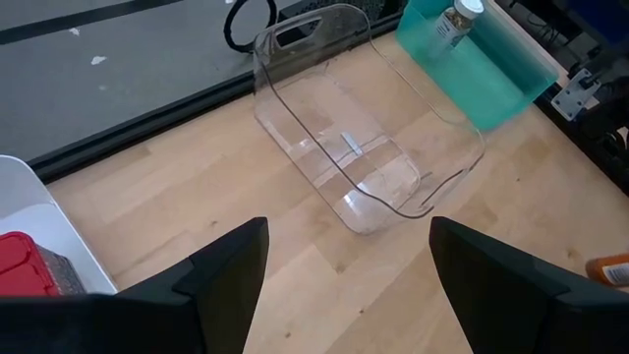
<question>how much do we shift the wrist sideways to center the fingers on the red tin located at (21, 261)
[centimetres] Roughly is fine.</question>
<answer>21 centimetres to the left.</answer>
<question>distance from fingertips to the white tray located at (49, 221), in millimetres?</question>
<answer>326 millimetres.</answer>
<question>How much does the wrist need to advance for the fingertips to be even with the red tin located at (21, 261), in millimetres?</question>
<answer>84 millimetres.</answer>
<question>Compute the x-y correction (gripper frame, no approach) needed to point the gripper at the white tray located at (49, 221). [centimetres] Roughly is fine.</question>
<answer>27 centimetres to the left / 8 centimetres down.</answer>
